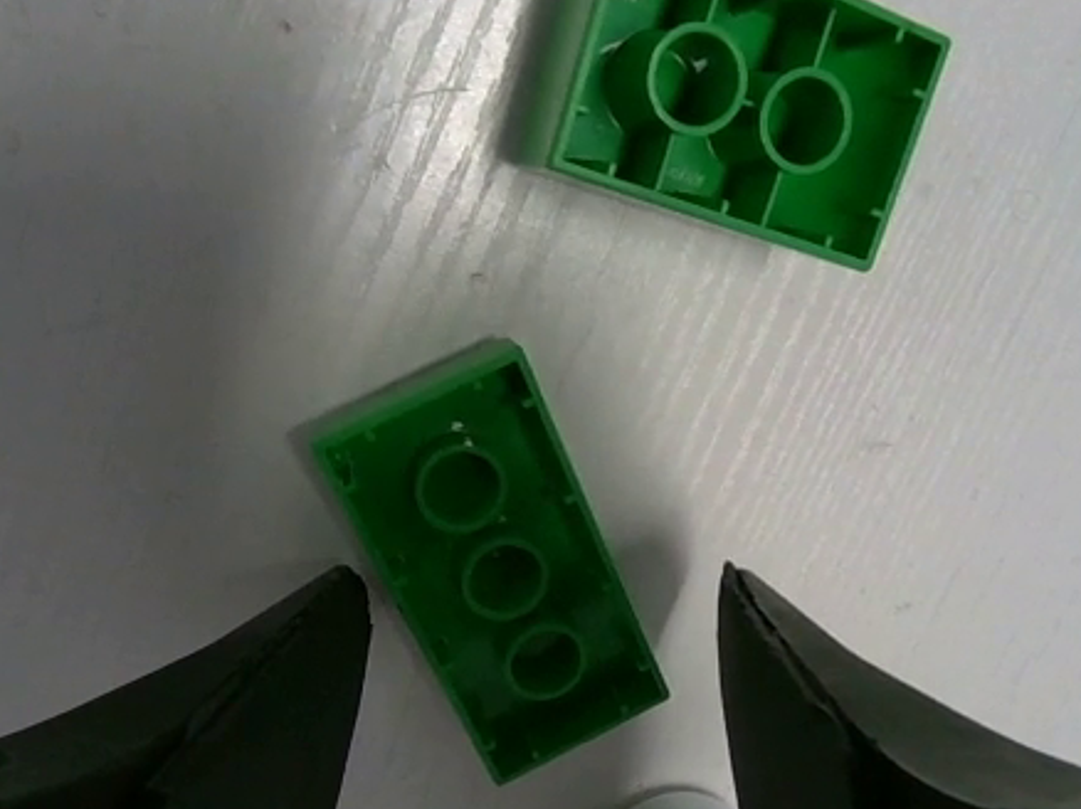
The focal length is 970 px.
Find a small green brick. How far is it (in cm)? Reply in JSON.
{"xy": [724, 90], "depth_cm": 12.2}
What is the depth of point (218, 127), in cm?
12.5
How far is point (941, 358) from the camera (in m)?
0.17
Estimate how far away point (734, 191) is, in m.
0.14
